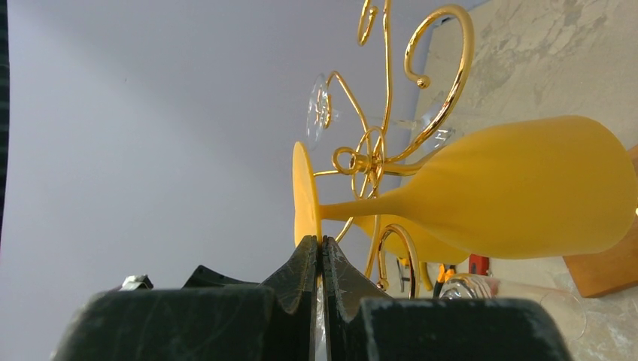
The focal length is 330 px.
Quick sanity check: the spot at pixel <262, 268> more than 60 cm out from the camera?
Yes.
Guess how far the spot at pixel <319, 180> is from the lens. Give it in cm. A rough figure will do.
~85 cm.
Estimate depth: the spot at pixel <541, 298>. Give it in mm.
~428 mm.
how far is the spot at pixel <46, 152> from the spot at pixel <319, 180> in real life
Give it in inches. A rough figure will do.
~25 in.
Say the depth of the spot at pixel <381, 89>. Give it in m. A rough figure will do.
~0.84 m.
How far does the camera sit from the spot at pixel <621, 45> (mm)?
~381 mm.
